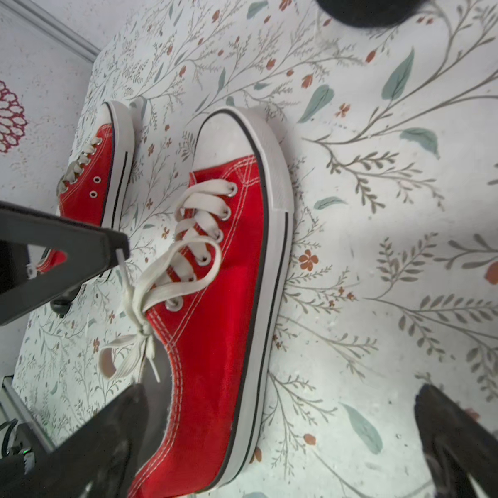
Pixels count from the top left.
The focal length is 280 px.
| wrist-cam TCP alignment to the white shoelace near (201, 199) | 0.055 m left and 0.030 m up |
| the red sneaker near (90, 189) sideways correction | 0.252 m left |
| lateral gap from the jaws to the shoe near (201, 305) | 0.049 m left |
| the white shoelace near (201, 199) forward offset from the fingertips along the gripper's axis | 0.115 m |
| the red sneaker near (90, 189) along-axis distance ahead of gripper | 0.288 m |
